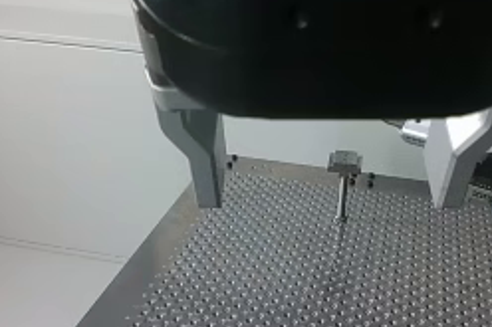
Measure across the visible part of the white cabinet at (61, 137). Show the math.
Real span ≈ 76.5 cm
Endpoints: (28, 7), (92, 255)
Span in the image = sqrt((92 - 28)^2 + (255 - 7)^2) = 256 px
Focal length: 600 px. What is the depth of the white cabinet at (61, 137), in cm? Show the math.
Depth = focal length * real span / span in the image = 600 * 76.5 / 256 = 179.3 cm
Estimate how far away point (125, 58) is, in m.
1.540
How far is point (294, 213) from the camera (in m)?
0.900
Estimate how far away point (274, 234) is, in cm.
84.4
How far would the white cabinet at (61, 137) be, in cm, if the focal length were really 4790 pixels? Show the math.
Depth = focal length * real span / span in the image = 4790 * 76.5 / 256 = 1431.4 cm
